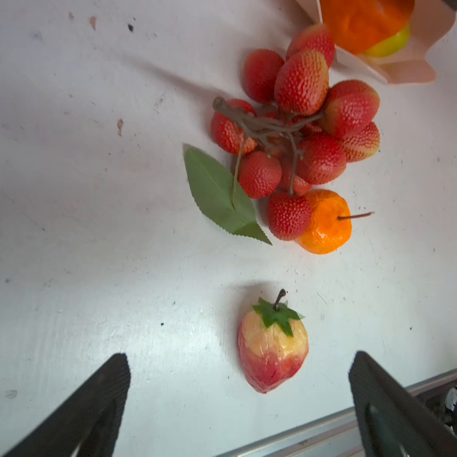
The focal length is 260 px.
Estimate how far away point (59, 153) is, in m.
0.160
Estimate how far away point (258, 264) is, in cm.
23.5
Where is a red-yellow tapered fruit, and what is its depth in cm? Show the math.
Location: (303, 78)
Edge pixels: (277, 76), (327, 86)
Size in the image = √((327 - 277)² + (86 - 76)²) = 51 px
Real size ≈ 3.4 cm
Depth = focal length · real size / size in the image = 260 · 3.4 / 51 = 17.3 cm
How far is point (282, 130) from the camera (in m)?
0.170
